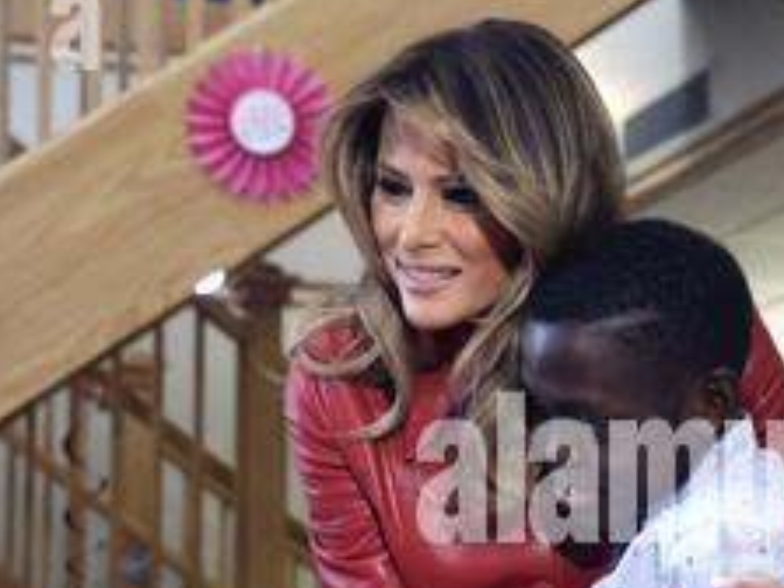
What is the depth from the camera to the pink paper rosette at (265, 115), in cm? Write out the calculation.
Edge pixels: (256, 47), (256, 201)
True size across the view ≈ 28.8 cm
Size in the image = 201 − 47 = 154 px
Focal length ≈ 2180 px
Distance = focal length × true size / size in the image = 2180 × 28.8 / 154 = 407.7 cm
